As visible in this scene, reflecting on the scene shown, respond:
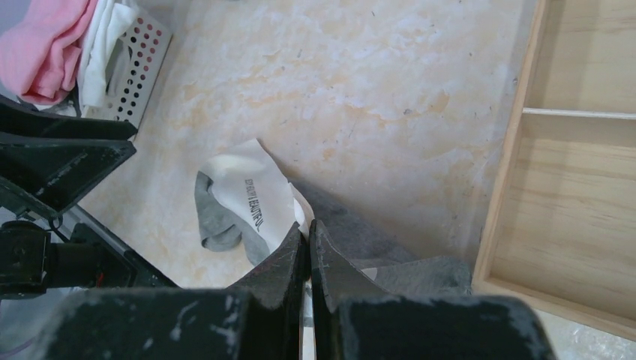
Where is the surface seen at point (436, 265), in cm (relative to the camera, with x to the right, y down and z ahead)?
(8.2, 5.8, 22.6)

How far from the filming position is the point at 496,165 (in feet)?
0.81

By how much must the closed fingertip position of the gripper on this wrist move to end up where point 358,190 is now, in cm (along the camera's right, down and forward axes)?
(4.1, -1.3, 15.1)

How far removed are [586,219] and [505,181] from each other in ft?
0.22

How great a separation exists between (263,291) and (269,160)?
0.28m

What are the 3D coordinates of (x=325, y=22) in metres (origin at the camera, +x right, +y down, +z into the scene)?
(0.008, -0.179, 0.360)

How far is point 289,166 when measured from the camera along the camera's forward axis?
1.137 feet

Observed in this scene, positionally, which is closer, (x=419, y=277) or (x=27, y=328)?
(x=419, y=277)

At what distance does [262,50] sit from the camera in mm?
405

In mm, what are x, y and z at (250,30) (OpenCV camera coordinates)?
(-90, -200, 424)

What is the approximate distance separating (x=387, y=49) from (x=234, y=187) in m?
0.20

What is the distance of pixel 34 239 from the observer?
1.329 ft

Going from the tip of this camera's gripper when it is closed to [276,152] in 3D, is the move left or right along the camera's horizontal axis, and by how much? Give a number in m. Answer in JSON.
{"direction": "left", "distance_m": 0.043}

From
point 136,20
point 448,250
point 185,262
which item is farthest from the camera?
point 136,20

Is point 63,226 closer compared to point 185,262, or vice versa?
point 185,262

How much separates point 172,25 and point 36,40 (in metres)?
0.18

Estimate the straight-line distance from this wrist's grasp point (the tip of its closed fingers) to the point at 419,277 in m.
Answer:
0.11

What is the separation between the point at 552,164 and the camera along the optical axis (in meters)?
0.23

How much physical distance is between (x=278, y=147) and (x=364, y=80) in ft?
0.38

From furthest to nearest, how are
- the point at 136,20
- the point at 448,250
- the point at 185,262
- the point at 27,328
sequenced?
1. the point at 27,328
2. the point at 136,20
3. the point at 185,262
4. the point at 448,250

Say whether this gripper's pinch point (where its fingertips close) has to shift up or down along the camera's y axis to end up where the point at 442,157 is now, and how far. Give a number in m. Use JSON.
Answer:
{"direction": "up", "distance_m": 0.041}

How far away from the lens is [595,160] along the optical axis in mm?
213

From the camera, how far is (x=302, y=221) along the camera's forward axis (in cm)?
13.8

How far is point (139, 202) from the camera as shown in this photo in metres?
0.48

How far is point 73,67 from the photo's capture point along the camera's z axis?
418 mm

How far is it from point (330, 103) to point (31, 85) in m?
0.40

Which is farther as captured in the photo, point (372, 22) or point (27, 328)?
point (27, 328)
